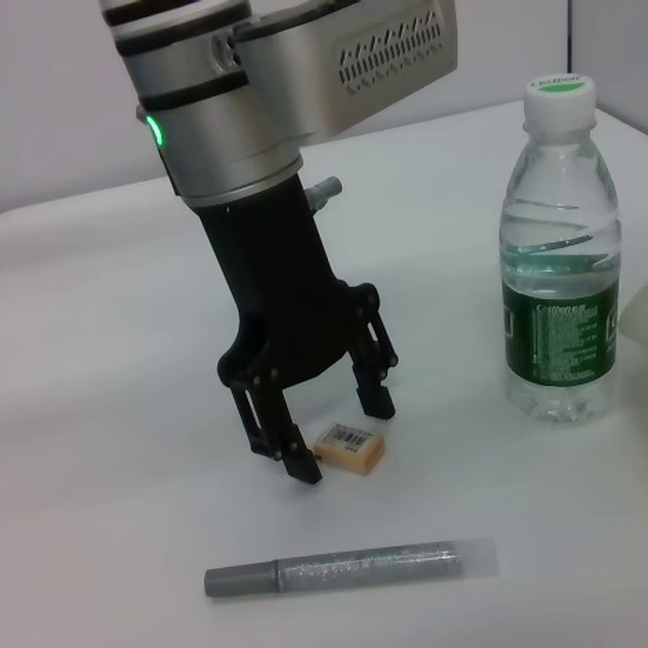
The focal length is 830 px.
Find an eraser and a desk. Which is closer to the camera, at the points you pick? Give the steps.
Eraser: at (348, 447), depth ≈ 43.8 cm
Desk: at (104, 415), depth ≈ 50.0 cm
Comparison: 43.8 < 50.0
Closer to the camera: eraser
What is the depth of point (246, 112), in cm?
32.6
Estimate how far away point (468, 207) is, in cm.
69.8
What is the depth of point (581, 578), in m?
0.368
